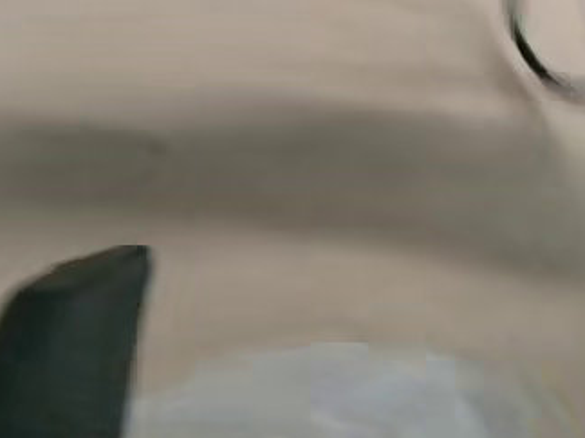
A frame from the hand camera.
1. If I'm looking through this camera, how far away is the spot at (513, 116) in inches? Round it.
12 inches
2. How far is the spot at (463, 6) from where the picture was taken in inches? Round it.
14 inches
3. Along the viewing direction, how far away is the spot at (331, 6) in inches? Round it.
14 inches
